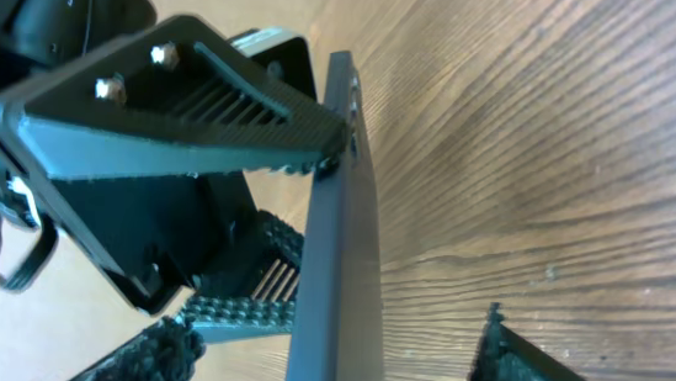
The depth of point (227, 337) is 16cm.
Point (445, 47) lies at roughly 30cm from the camera.
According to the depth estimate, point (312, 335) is 7cm from the camera.
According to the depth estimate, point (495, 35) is 25cm from the camera.
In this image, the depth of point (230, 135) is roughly 10cm.
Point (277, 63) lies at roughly 19cm from the camera.
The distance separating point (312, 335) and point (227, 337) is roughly 10cm.
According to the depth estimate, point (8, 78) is 18cm from the camera.
